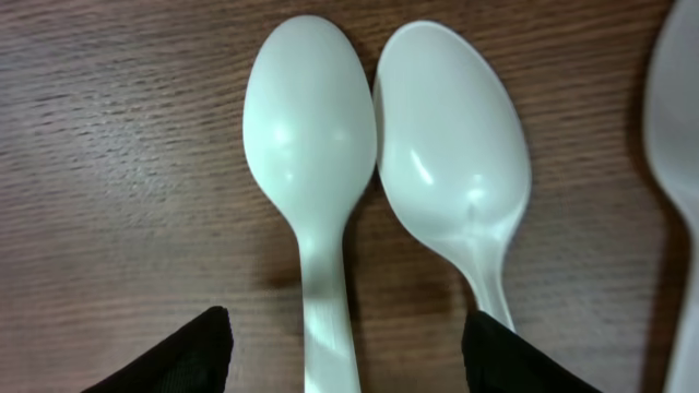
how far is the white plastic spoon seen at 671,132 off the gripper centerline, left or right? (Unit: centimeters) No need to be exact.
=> right 8 cm
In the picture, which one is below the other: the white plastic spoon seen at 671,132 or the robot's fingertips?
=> the robot's fingertips
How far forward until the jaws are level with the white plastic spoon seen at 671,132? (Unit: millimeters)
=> 18 mm
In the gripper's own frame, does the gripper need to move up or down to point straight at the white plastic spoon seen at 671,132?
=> up
